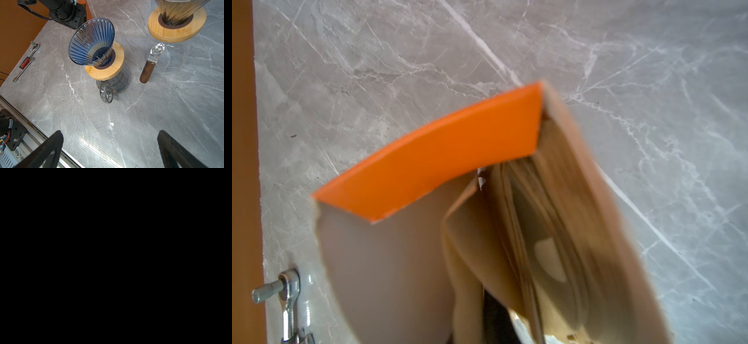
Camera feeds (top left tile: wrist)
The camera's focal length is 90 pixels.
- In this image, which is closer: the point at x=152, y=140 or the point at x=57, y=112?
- the point at x=152, y=140
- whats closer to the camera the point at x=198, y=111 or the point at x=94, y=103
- the point at x=198, y=111
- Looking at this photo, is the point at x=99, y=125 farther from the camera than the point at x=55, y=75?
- nope
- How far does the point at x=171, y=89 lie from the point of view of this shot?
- about 0.257 metres
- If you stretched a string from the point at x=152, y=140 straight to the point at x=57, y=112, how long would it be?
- about 0.313 metres
